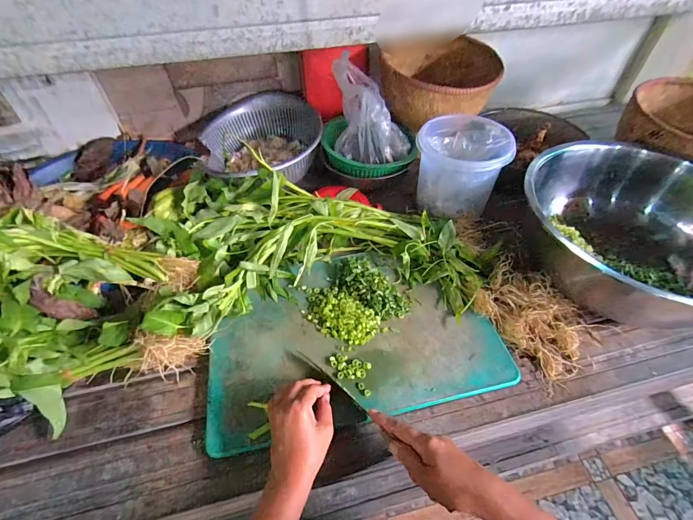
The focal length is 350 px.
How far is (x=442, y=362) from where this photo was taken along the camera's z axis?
523 mm

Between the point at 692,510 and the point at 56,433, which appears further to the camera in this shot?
the point at 692,510

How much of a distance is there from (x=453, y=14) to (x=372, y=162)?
0.414 metres

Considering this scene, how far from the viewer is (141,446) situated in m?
0.459

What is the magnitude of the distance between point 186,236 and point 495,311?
21.55 inches

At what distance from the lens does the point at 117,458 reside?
1.476ft

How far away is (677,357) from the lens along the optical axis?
1.802 ft

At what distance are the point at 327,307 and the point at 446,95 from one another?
1.620 ft

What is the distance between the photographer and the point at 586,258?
0.483 m

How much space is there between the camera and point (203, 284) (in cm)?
58.2

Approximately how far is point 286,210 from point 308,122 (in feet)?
1.072

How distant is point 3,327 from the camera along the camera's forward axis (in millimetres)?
468

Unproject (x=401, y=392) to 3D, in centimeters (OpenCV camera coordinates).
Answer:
(7.8, 18.9, 49.1)

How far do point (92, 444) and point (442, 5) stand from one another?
652mm

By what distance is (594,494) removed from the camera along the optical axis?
1.165 metres

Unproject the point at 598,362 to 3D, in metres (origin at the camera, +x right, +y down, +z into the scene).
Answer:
(0.382, 0.156, 0.524)

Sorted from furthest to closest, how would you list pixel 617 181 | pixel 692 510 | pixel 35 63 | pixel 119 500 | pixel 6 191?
pixel 692 510 → pixel 617 181 → pixel 6 191 → pixel 119 500 → pixel 35 63

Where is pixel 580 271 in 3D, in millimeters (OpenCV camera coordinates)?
(389, 19, 575)

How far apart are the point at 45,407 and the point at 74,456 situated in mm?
74

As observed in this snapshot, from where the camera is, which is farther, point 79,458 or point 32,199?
point 32,199

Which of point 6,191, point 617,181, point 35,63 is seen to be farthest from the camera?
point 617,181

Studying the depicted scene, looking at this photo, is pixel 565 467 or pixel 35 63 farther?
pixel 565 467

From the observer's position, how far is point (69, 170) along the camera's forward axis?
83.1 centimetres
